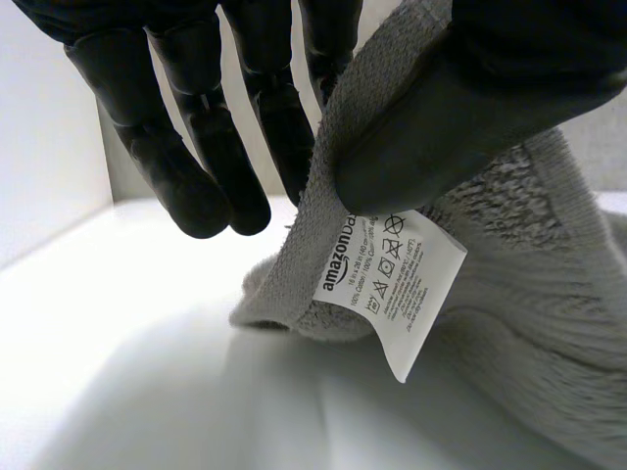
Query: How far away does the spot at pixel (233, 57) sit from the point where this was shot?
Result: 0.584 m.
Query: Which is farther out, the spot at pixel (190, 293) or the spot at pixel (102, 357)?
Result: The spot at pixel (190, 293).
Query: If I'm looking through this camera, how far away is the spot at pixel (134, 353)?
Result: 0.251 m.
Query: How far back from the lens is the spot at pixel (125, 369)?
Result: 0.237 m.
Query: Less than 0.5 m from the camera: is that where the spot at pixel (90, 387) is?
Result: Yes.
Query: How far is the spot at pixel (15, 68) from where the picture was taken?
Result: 0.421 m.
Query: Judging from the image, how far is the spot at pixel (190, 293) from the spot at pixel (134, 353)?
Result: 0.085 m.
